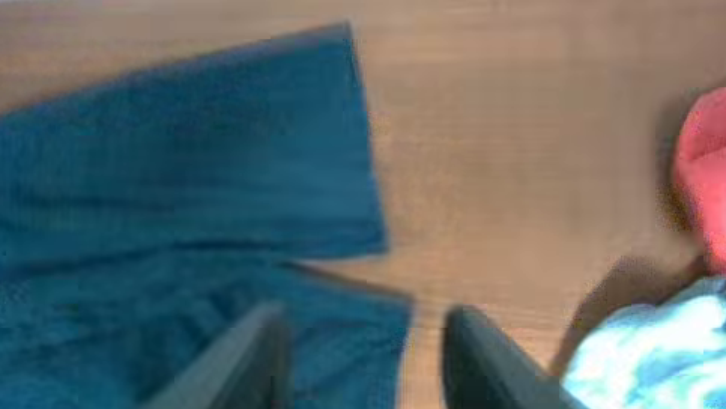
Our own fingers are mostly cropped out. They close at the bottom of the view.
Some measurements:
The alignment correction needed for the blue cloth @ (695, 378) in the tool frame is 217 millimeters to the right and 159 millimeters down.
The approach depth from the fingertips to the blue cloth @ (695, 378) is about 172 millimeters.
